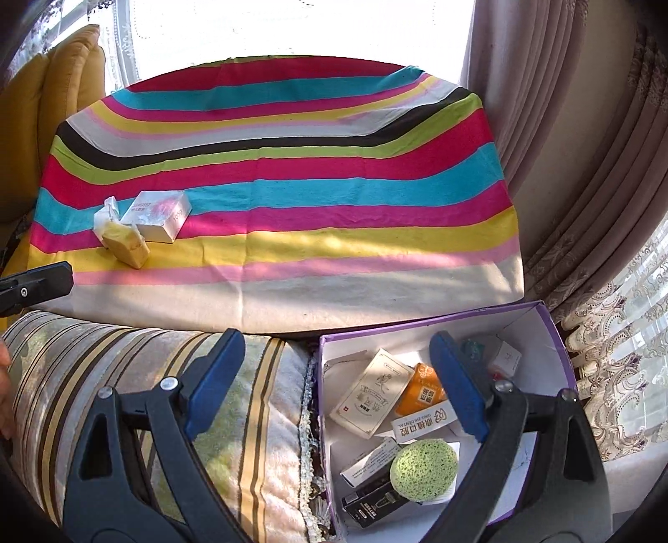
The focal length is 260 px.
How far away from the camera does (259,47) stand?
0.48 meters

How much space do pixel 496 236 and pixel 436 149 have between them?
179mm

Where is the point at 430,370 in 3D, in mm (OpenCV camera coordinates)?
(115, 137, 285)

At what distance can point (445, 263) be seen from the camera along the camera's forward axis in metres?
0.29

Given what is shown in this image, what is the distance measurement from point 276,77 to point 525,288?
3.704ft

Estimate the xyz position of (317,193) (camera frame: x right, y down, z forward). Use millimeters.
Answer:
(-28, -92, 346)

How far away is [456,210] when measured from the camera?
34.8cm

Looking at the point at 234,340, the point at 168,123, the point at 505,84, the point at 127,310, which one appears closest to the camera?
the point at 234,340

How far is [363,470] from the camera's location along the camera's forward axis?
0.21 metres

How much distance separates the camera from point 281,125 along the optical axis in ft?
1.58

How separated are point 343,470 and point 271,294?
0.687 feet

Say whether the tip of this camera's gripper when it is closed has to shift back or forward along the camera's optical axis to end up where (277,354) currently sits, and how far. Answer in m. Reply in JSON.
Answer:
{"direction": "forward", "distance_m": 0.079}

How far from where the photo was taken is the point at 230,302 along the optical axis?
237 mm

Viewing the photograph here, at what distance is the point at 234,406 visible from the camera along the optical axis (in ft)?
0.45

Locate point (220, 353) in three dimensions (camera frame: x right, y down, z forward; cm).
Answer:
(-4.5, 3.6, 8.8)

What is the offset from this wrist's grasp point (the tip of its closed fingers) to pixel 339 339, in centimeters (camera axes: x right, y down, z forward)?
(0.0, 3.6, 9.9)

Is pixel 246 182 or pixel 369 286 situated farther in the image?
pixel 246 182

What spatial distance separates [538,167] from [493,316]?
561 mm

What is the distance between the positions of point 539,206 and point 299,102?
805 mm

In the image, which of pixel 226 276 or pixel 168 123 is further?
pixel 168 123

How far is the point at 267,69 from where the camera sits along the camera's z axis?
0.48 m

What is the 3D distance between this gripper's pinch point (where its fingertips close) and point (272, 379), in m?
0.09

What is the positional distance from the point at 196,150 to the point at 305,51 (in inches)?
14.94

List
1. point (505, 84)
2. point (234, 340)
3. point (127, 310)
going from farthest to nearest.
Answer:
point (505, 84) > point (127, 310) > point (234, 340)

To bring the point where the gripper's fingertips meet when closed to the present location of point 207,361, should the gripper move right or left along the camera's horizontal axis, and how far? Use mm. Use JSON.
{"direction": "left", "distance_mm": 49}

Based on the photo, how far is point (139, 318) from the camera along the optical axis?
21.1 cm

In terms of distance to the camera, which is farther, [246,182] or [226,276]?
[246,182]
